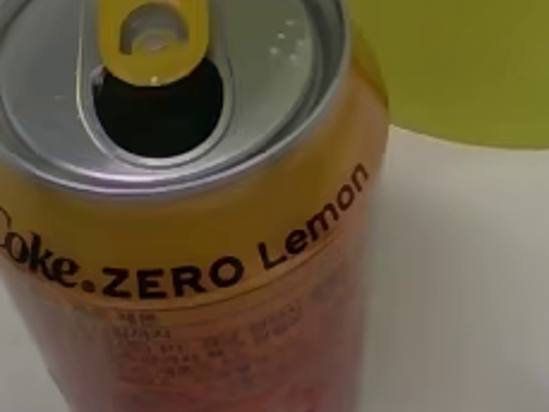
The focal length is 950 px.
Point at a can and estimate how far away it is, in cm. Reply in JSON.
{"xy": [181, 168], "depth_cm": 11.9}
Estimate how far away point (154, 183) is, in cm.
11.7
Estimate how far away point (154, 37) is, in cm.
13.2
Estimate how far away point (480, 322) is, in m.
0.229
